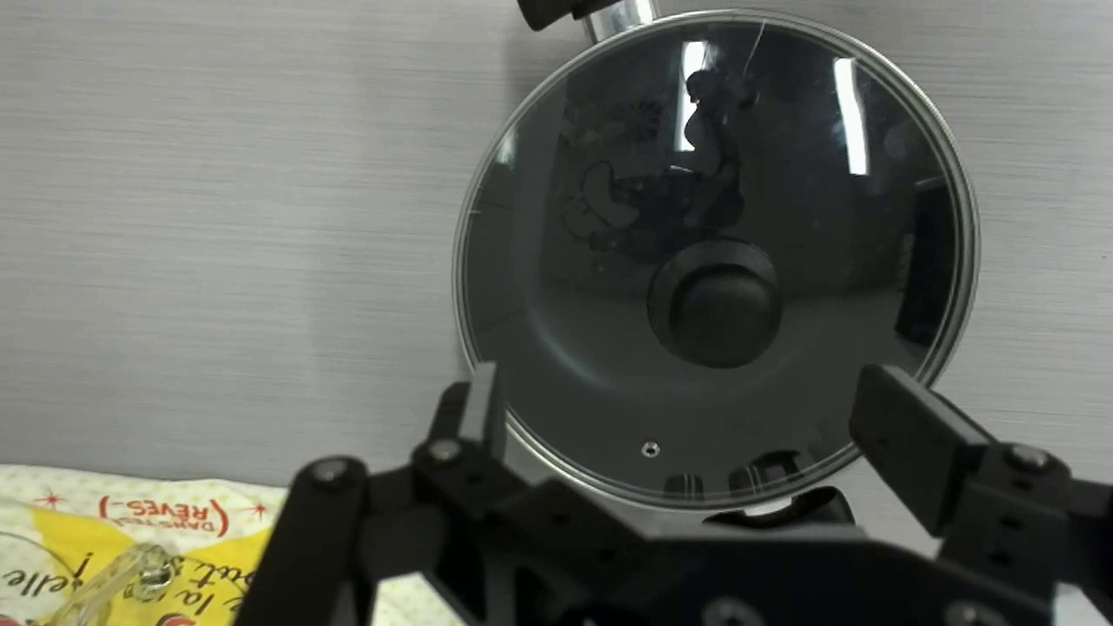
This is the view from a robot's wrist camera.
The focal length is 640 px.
Estimate the round black knob at [713, 289]'s real width, not how big it looks in the image. Answer in a sentence.
The width of the round black knob at [713, 289] is 2.2 inches.
what's the real distance the lid at [716, 253] to the round black knob at [713, 289]
Answer in a sentence.
Measured in 3D, the distance from the lid at [716, 253] to the round black knob at [713, 289] is 0.8 inches.
i need the depth for the lid at [716, 253]
Tell me briefly.
The lid at [716, 253] is at a depth of 11.0 inches.
